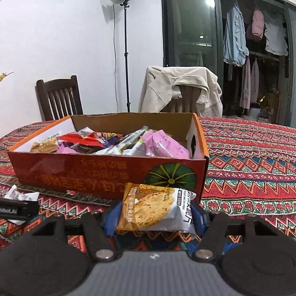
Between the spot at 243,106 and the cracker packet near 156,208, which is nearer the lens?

the cracker packet near 156,208

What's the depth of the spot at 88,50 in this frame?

Close to 122.7cm.

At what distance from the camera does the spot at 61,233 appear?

It's about 6.6cm away.

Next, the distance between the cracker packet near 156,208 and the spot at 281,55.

About 329.7cm, straight-line.

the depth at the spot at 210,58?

The spot at 210,58 sits about 172.0cm away.

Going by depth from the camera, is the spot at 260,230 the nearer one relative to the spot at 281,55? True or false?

True

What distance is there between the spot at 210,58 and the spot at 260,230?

It's about 211.1cm.

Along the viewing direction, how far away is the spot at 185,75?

Approximately 104.7cm.

